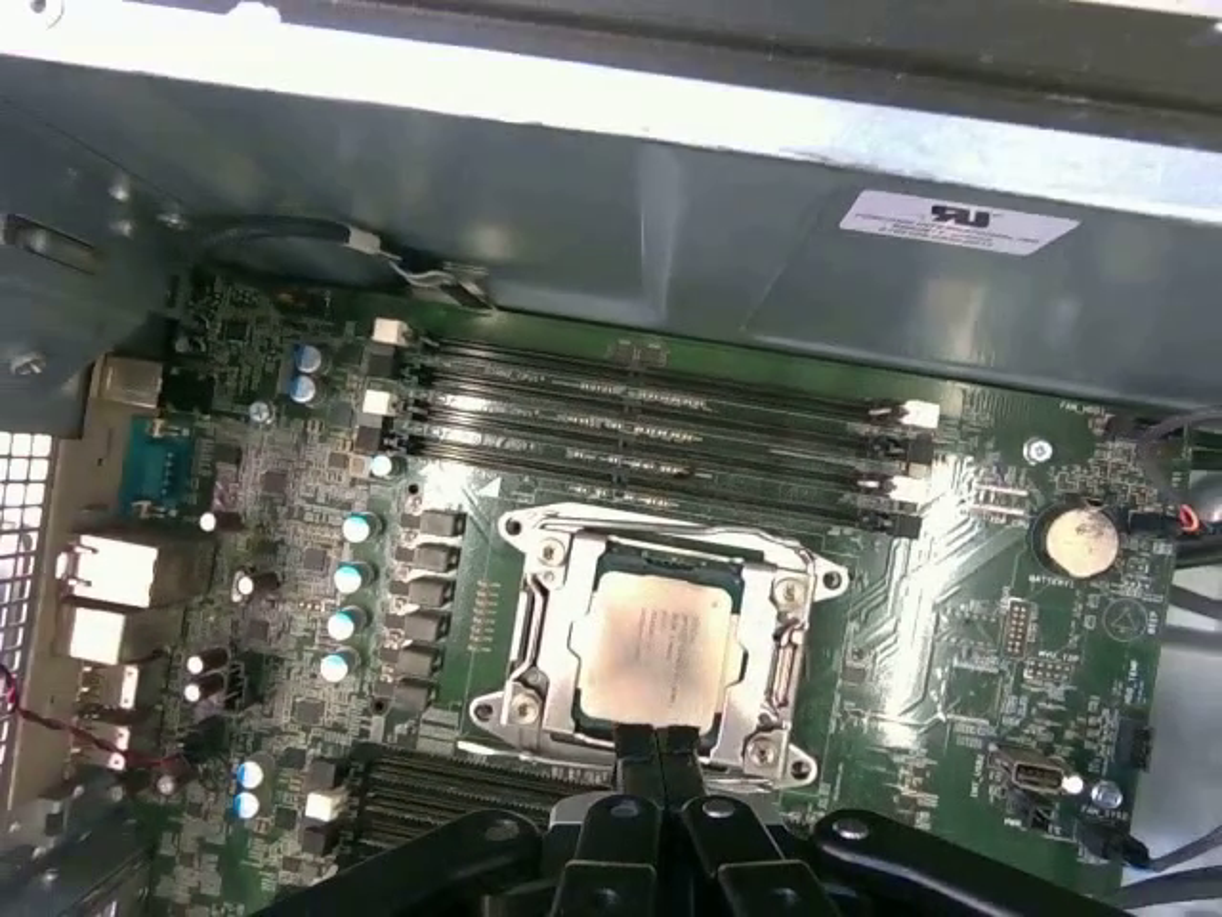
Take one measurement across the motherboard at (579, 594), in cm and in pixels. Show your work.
True size ~ 28.4 cm
Edges: (205, 594), (1165, 594)
Apparent size = 1165 - 205 = 960 px
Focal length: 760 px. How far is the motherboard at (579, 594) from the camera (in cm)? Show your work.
Distance from the camera = focal length * true size / apparent size = 760 * 28.4 / 960 = 22.5 cm
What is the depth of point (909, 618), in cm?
21.9
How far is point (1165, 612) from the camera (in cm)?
21.6
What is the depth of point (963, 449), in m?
0.218
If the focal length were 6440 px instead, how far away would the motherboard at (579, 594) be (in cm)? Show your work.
Distance from the camera = focal length * true size / apparent size = 6440 * 28.4 / 960 = 190.5 cm
